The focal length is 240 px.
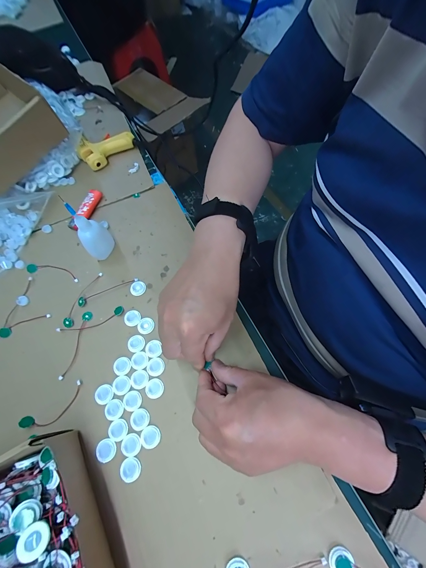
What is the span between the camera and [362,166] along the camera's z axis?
0.750 ft

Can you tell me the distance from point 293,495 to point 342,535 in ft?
0.175

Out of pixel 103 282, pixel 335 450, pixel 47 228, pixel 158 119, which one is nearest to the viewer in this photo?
pixel 335 450

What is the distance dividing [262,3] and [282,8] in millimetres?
157

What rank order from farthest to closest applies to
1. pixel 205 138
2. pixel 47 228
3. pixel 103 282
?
pixel 205 138 → pixel 47 228 → pixel 103 282

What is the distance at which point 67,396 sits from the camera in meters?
0.305

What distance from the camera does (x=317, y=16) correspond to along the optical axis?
0.228 meters

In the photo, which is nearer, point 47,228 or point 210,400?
point 210,400

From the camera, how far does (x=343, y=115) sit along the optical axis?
9.30 inches

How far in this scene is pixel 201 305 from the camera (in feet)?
0.798

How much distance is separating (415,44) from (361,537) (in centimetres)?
43.0

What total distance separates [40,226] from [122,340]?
26.9 cm

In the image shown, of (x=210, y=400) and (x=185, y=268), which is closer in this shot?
(x=210, y=400)

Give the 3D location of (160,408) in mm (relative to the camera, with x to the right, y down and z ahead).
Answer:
(-65, 153, 294)

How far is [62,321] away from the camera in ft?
1.133

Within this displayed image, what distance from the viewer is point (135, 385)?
0.305 meters

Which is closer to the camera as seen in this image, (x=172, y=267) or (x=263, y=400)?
(x=263, y=400)

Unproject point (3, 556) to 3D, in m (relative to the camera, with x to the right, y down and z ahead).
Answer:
(-0.166, 0.216, 0.189)

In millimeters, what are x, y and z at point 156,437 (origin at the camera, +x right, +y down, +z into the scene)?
(-67, 181, 280)

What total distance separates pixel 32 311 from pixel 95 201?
0.207m

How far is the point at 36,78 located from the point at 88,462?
0.728 metres

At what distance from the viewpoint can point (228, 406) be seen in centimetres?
22.9

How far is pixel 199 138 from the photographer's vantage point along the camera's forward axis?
1386 mm
